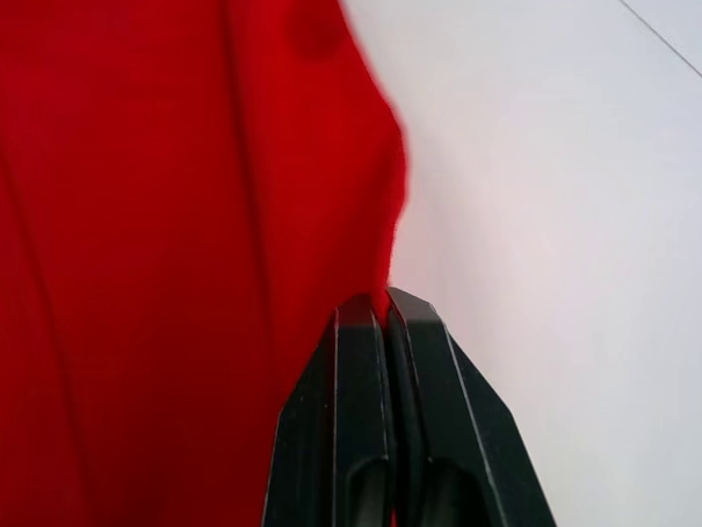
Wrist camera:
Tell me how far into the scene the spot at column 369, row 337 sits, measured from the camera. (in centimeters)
7.1 centimeters
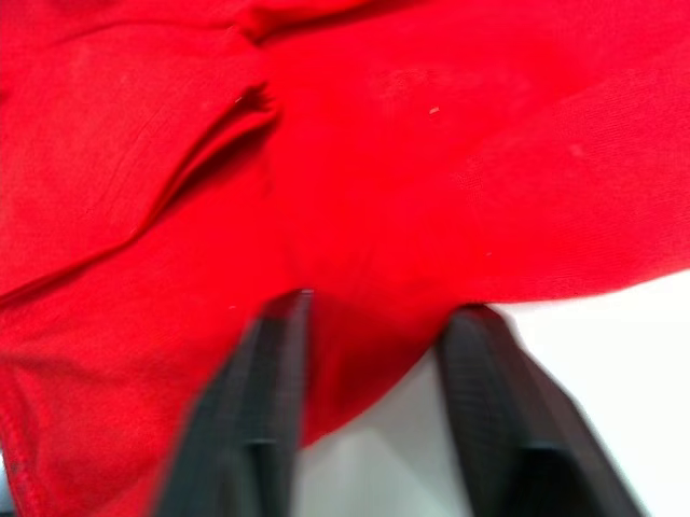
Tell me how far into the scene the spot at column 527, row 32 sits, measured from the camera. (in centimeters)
11.2 centimeters
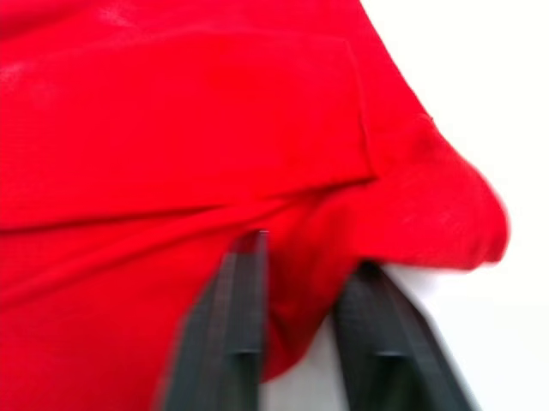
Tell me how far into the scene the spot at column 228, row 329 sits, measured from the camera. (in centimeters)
6.1 centimeters
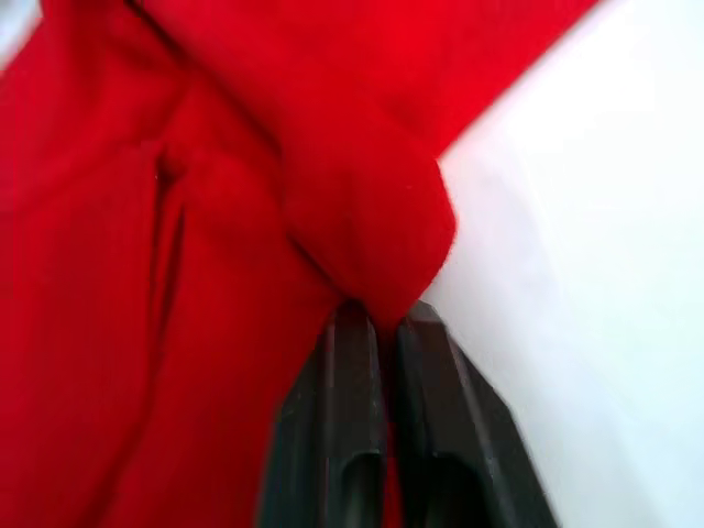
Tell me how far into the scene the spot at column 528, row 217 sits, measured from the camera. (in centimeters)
9.8 centimeters
